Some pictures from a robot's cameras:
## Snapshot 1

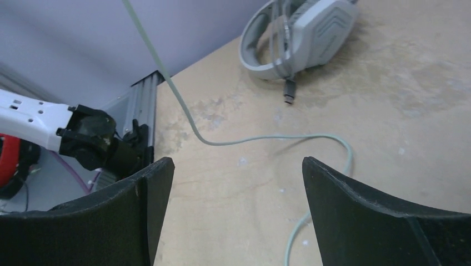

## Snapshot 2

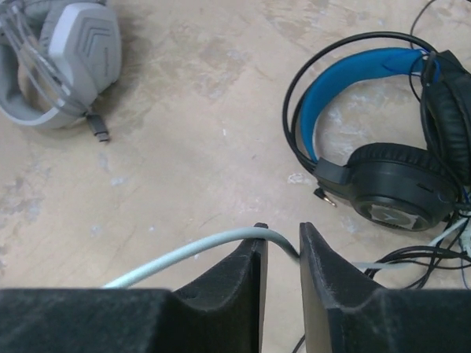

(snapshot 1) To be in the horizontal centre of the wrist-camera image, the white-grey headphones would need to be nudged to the left.
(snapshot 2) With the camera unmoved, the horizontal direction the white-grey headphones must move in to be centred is right.
